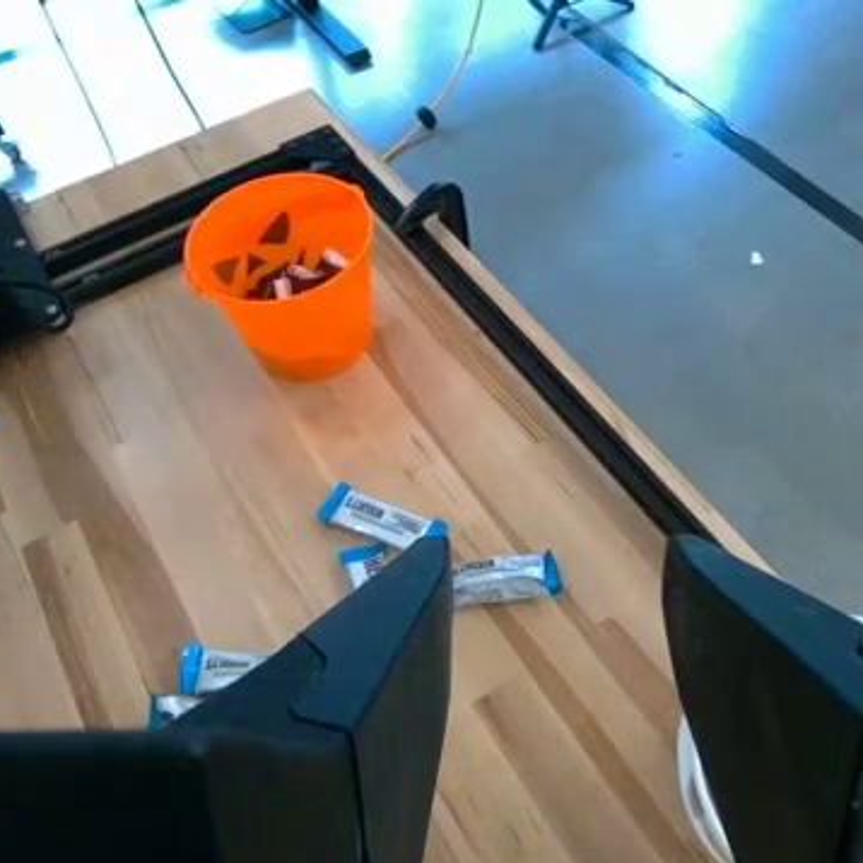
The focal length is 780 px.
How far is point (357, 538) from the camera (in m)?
0.588
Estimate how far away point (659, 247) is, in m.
1.972
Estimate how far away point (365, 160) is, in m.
0.807
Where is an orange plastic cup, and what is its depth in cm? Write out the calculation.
Position in the image: (295, 215)
Opposite edges: (278, 174), (278, 374)
Apparent span = 374 − 174 = 200 px
Real span ≈ 16.8 cm
Distance from the camera = focal length × real span / apparent span = 780 × 16.8 / 200 = 65.5 cm
